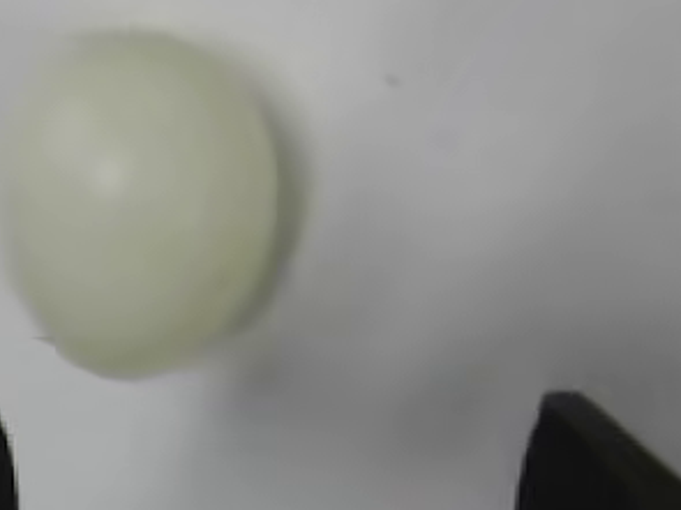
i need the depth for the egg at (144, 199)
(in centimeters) 16.6cm
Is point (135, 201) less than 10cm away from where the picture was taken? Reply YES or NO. NO
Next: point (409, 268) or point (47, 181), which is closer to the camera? point (47, 181)
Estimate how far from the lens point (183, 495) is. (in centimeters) 22.4cm
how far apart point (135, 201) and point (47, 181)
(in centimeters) 1.3cm
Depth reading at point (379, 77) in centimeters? 19.9cm
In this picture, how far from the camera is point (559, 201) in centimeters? 20.2cm
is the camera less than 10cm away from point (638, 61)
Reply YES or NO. NO
